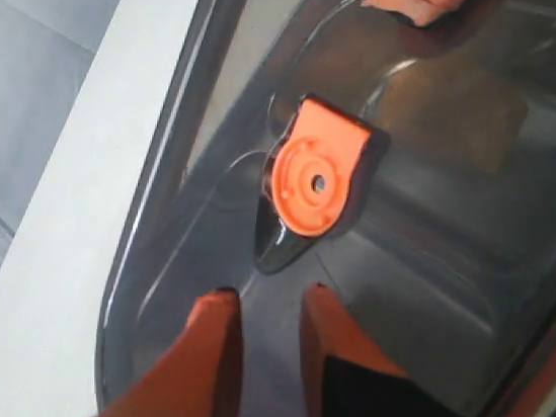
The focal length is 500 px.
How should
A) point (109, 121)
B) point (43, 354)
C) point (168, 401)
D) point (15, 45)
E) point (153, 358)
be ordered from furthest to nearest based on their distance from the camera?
point (15, 45)
point (109, 121)
point (43, 354)
point (153, 358)
point (168, 401)

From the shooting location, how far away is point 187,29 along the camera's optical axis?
35.4 cm

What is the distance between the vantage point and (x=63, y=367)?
311 mm

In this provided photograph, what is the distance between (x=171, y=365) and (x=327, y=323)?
0.102 feet

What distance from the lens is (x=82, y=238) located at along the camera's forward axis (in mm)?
346

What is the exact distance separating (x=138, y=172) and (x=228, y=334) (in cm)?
25.8

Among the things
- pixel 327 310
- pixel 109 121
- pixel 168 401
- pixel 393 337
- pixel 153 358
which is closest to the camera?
pixel 168 401

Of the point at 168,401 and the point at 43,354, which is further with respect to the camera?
the point at 43,354

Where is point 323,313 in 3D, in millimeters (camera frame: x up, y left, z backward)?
(-21, -9, -102)

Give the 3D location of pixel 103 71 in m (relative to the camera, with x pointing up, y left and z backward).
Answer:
(0.114, 0.144, -0.409)

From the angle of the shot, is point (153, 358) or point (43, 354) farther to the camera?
point (43, 354)

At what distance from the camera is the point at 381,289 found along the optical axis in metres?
0.200

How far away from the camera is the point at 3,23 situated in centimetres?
47.3

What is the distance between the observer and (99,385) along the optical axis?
0.287m

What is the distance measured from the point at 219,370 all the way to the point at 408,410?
0.097 ft

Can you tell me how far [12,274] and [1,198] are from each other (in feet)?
0.534

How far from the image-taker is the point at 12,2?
1.553 ft

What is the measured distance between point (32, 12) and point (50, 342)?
338 millimetres

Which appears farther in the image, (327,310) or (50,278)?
(50,278)

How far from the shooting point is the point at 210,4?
1.139ft

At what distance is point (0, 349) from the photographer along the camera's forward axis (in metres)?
0.362

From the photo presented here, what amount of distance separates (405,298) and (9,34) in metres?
0.468

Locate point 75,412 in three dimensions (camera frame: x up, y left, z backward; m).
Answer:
(-0.117, 0.117, -0.291)
